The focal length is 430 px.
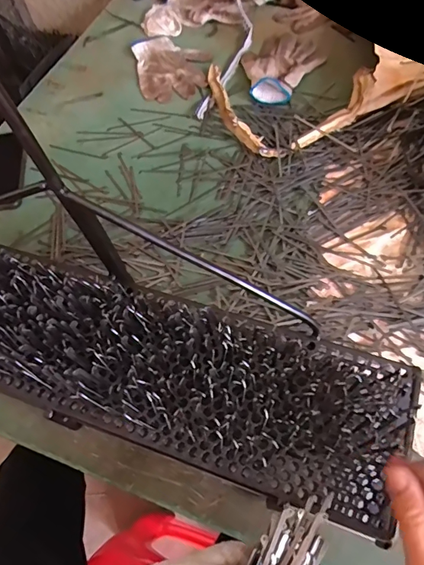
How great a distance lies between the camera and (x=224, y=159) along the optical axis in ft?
2.188

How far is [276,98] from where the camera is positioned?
0.724 metres

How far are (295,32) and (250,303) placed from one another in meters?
0.610

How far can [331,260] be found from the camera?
1.818ft

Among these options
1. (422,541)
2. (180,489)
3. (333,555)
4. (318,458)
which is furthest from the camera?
(180,489)

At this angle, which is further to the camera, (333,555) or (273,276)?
(273,276)

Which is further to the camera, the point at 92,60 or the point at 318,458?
the point at 92,60

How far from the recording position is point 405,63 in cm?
71.2

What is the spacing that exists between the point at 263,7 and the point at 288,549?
0.965 metres

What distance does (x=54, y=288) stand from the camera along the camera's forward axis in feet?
1.323

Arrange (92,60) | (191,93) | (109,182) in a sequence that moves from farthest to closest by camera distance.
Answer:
(92,60) → (191,93) → (109,182)

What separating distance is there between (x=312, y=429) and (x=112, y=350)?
182 mm

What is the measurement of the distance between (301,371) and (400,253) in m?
0.265

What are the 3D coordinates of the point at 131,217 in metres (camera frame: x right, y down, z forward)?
(-0.118, -0.095, 0.619)

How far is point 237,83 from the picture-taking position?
0.757m

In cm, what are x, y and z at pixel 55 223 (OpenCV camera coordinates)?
(-22.7, -8.6, 61.9)

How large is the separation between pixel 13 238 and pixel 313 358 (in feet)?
1.515

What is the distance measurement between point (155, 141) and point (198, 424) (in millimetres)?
498

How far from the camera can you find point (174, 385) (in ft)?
1.268

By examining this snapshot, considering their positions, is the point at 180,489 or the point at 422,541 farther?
the point at 180,489

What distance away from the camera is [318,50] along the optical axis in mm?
781

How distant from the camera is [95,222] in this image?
14.37 inches

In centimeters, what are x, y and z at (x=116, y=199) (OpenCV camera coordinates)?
(-14.4, -12.5, 64.1)
